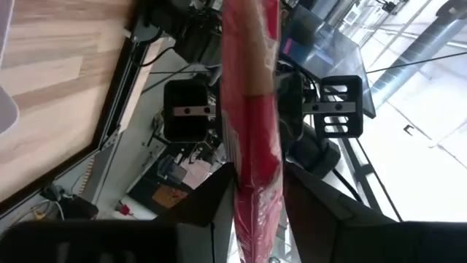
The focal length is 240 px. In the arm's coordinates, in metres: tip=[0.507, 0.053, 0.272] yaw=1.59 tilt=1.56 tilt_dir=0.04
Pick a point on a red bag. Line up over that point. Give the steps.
Red bag: pixel (251, 131)
Going straight down, the gripper lands: left of the picture
Gap right in the picture ≈ 0.018 m
Gap up in the picture ≈ 0.009 m
Picture right, in the arm's axes = (cos(yaw), sin(yaw)) = (cos(1.59), sin(1.59)) = (-0.019, 1.000)
Picture up, in the arm's axes = (-sin(yaw), cos(yaw)) = (-1.000, -0.019)
Move = gap right · picture right + gap up · picture up = 0.018 · (-0.019, 1.000) + 0.009 · (-1.000, -0.019) = (-0.009, 0.018) m
Goal = tip + move = (0.507, 0.053) + (-0.009, 0.018) = (0.498, 0.071) m
Length of the move = √((-0.009)² + 0.018²) = 0.02012 m
Lined up to begin with (within 0.02 m)? 0.02012 ≥ 0.02, so no
